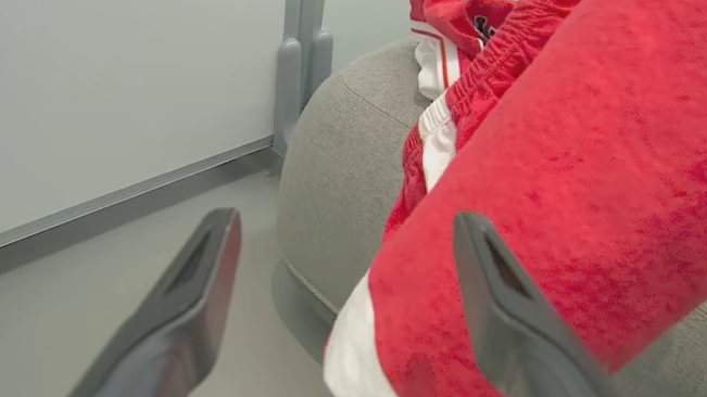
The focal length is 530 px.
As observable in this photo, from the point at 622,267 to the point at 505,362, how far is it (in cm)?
7.6

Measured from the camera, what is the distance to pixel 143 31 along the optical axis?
593 mm

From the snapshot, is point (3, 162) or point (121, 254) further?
point (121, 254)

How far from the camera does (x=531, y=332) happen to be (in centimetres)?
7.8

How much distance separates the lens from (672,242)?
5.40 inches

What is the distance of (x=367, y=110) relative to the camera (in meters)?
0.46

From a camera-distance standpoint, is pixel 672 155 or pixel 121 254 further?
pixel 121 254

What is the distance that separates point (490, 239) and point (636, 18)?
87 mm

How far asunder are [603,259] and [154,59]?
596mm

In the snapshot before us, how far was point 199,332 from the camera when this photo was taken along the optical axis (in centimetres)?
8.0

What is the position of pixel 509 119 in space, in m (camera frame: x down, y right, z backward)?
(-0.024, 0.047, -0.159)

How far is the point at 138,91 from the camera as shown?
2.065 feet

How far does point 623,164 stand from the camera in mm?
139

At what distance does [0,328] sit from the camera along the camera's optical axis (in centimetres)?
57.9

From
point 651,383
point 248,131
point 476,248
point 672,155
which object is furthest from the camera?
point 248,131

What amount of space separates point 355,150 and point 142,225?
42.5 cm

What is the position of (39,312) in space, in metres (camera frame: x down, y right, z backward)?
(0.135, -0.370, -0.603)

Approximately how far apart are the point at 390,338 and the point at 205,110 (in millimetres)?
625

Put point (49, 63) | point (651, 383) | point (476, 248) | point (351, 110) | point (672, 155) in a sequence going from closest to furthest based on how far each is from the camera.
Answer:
point (476, 248), point (672, 155), point (651, 383), point (351, 110), point (49, 63)

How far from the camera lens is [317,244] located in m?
0.52

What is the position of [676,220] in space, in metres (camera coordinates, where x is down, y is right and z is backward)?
(0.006, 0.082, -0.136)

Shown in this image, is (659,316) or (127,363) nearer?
(127,363)

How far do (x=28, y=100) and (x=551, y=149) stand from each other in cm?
56.4
